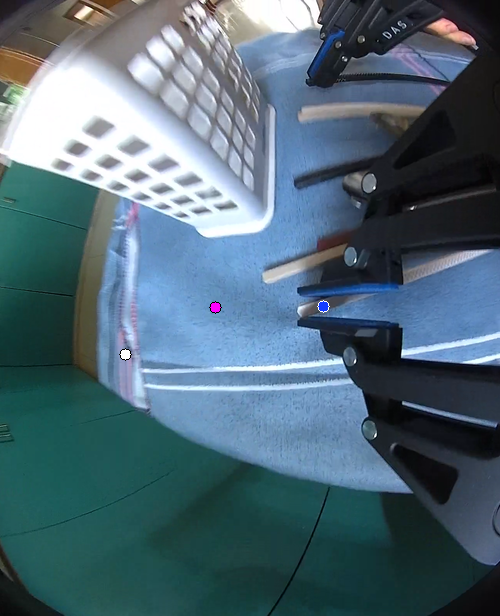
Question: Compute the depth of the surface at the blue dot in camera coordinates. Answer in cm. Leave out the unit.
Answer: 13.4

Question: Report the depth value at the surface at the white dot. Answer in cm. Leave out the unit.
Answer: 20.2

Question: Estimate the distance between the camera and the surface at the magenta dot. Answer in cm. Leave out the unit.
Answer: 16.3

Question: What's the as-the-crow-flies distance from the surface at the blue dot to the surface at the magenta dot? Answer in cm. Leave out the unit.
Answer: 7.3

